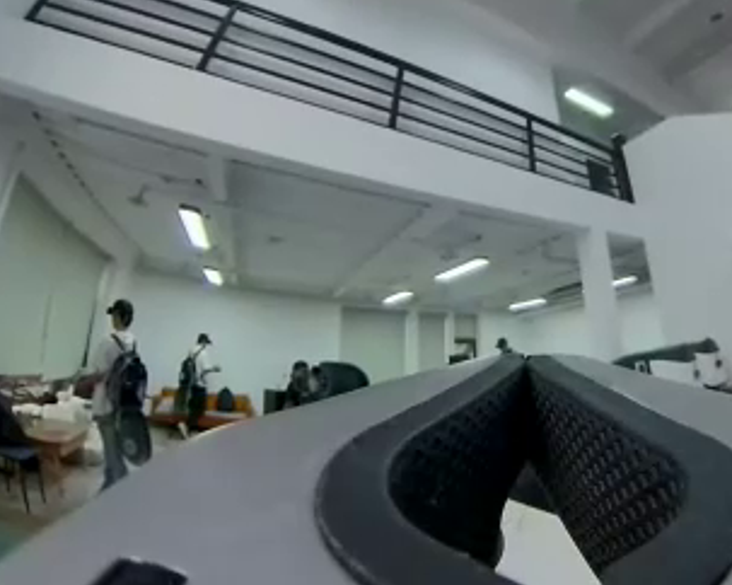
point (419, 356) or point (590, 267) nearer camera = point (590, 267)
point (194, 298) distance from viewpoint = 6.76 m
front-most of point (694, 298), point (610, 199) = point (694, 298)
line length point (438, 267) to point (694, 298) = 3.40 m
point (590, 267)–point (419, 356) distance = 4.96 m
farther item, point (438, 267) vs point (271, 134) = point (438, 267)
